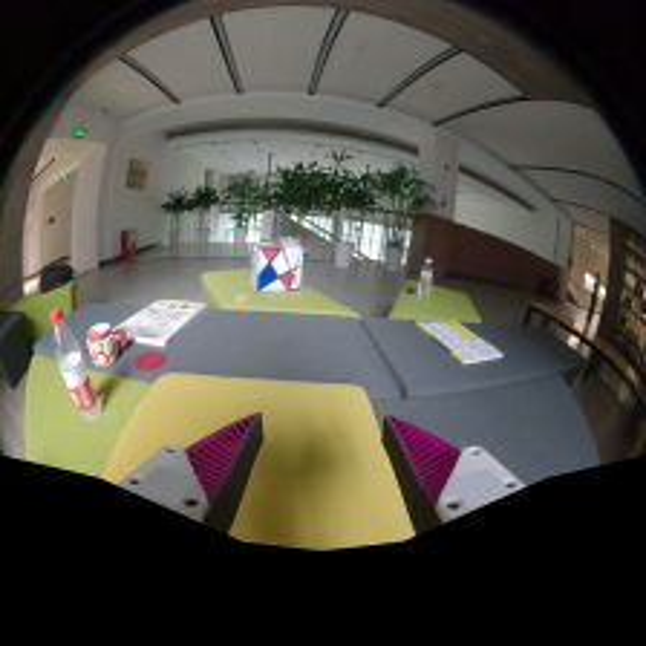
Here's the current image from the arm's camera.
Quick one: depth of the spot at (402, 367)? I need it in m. About 0.656 meters from the camera.
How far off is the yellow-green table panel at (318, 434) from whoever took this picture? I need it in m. I'd say 0.380 meters.
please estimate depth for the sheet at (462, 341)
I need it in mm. Somewhere near 825 millimeters.
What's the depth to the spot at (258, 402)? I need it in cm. About 43.4 centimeters.
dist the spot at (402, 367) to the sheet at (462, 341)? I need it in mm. Straight line: 346 millimeters.
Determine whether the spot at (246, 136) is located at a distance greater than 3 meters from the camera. yes
